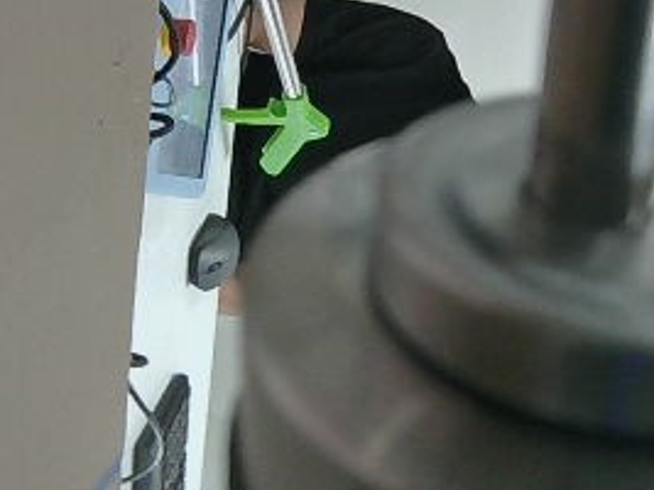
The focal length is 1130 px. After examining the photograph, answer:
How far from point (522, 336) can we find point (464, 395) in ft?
0.04

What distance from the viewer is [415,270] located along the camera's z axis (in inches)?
5.07

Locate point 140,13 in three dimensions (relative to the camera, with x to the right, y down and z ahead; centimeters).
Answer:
(-9.5, -11.8, 57.5)

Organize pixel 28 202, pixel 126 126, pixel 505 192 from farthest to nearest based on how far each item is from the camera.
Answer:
pixel 126 126
pixel 28 202
pixel 505 192

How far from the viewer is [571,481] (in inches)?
4.64

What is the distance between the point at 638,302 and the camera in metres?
0.12

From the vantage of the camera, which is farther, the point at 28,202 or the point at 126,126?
the point at 126,126

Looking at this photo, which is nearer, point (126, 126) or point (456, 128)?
point (456, 128)

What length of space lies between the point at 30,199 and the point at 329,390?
0.37 m

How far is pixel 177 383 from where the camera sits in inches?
47.73

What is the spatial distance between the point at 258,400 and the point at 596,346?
0.132 feet

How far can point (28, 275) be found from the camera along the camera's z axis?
48.8 centimetres

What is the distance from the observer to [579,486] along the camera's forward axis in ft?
0.38

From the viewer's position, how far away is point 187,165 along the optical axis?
3.293 ft

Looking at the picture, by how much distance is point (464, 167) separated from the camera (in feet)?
0.47

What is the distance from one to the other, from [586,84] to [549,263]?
21 mm

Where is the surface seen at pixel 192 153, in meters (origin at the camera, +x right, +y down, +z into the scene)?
(-0.120, -0.082, 1.017)

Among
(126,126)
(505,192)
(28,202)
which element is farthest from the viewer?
(126,126)

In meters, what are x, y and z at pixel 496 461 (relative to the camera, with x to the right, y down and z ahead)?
(0.018, 0.023, 0.120)

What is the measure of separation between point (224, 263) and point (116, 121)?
0.68 m

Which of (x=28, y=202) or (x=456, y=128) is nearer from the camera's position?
(x=456, y=128)

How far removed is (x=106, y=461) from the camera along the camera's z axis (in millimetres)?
658

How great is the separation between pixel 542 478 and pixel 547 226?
0.03 m
